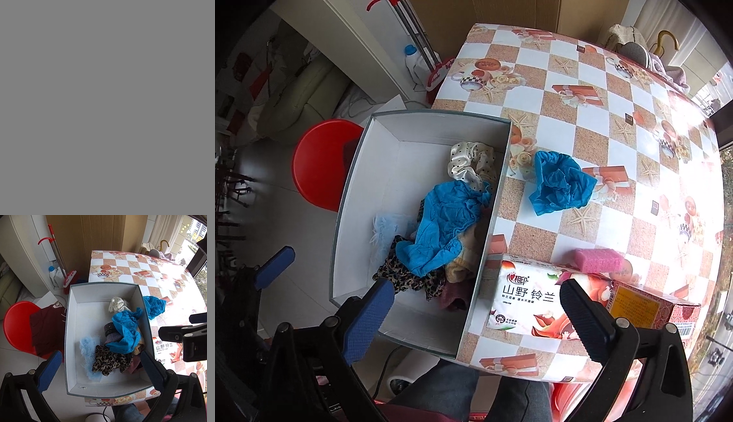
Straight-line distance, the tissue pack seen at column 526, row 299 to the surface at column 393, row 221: 21.4 centimetres.
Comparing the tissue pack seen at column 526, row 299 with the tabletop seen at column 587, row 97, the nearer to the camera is the tissue pack.
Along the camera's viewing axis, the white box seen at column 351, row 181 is 23.7 centimetres out.
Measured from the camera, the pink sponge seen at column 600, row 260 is 22.7 centimetres away.
